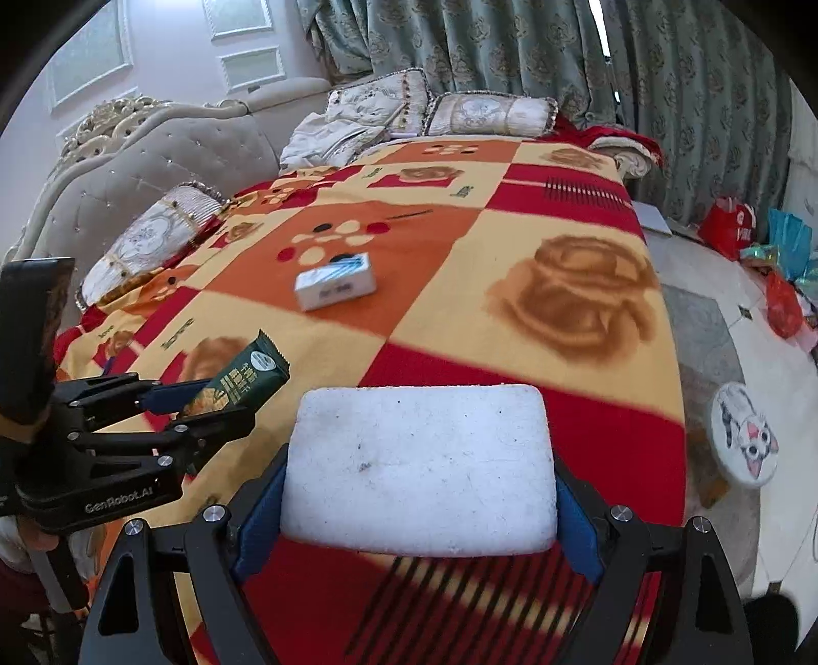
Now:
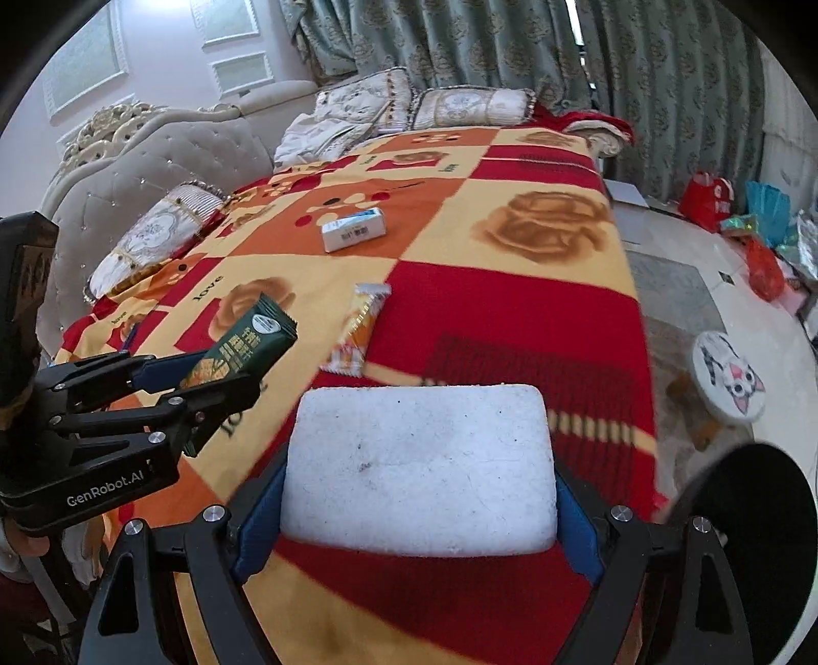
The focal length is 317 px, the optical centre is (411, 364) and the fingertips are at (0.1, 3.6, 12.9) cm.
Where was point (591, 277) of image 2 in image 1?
[634, 388]
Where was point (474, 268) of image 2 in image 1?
[484, 366]
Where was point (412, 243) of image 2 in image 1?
[407, 311]
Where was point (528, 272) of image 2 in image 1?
[555, 379]
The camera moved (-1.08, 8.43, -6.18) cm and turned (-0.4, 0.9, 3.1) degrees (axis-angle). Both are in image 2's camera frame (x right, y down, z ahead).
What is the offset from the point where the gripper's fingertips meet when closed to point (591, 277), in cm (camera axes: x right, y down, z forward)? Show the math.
Match in image 1: (634, 388)
Lens distortion: too large to triangulate
Depth by eye ≈ 23.9 cm
Right of the camera ≈ 15.9 cm
Down from the camera ≈ -7.7 cm
From the fingertips = (right, down, depth) - fingertips = (15.9, -7.7, 23.9) - (0.1, 3.6, 12.9) = (15.8, -11.3, 11.0) cm
If I closed now, would that point be between the fingertips? no
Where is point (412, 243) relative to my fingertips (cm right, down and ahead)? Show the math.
Match in image 1: (407, 311)
Lens distortion: too large to triangulate
Depth by eye ≈ 32.0 cm
Right of the camera ≈ 0.1 cm
Down from the camera ≈ -12.9 cm
From the fingertips = (right, down, depth) - fingertips = (0.1, -12.9, 32.0) - (0.1, 3.6, 12.9) = (0.0, -16.5, 19.1) cm
If I closed now, would that point be between the fingertips? no
